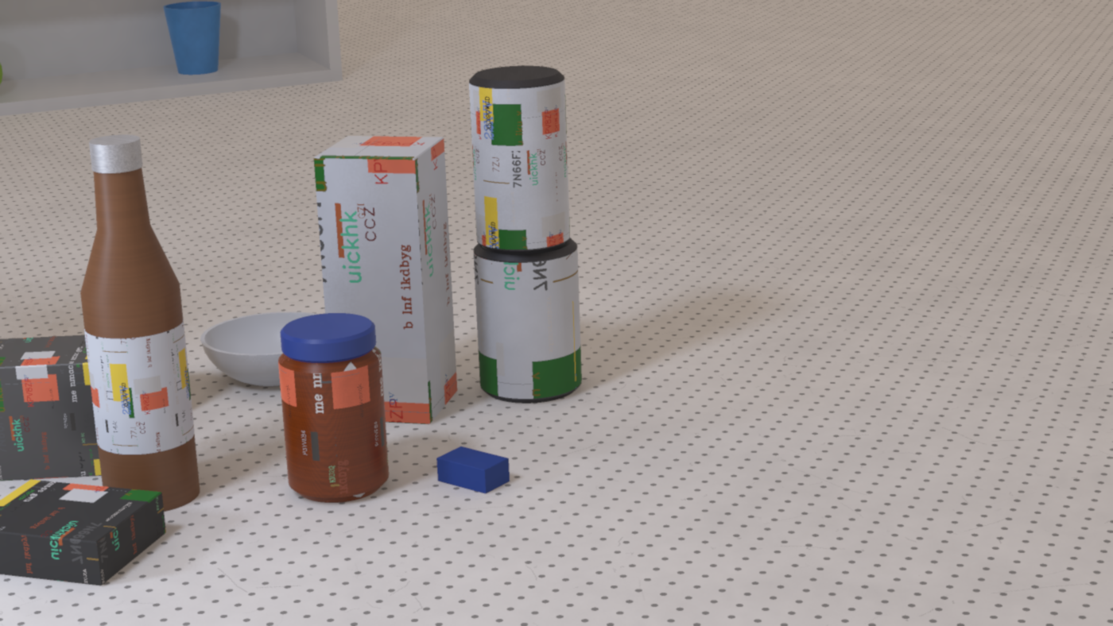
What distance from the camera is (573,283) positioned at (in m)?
1.335

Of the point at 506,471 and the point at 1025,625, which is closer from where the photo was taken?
the point at 1025,625

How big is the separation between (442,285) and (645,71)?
1.334m

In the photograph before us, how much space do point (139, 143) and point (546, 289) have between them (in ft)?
1.036

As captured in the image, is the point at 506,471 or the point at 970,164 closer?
the point at 506,471

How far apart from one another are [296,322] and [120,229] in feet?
0.407

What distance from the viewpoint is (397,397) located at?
1.308 metres

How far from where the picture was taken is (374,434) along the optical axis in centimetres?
117.8

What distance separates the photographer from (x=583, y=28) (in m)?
2.986

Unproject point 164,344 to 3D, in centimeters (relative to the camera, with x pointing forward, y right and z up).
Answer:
(115.2, -23.9, -1.9)

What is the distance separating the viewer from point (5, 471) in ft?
4.050

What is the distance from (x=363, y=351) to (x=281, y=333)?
0.053m

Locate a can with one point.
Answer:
(520, 159)

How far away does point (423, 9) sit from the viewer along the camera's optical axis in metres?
3.260

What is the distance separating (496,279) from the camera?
1318 millimetres

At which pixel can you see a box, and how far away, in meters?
[392, 261], 1.279 meters

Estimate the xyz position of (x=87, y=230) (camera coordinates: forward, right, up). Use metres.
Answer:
(1.863, -0.462, 0.081)

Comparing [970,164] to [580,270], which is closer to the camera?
[580,270]

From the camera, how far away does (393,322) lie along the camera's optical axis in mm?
1292
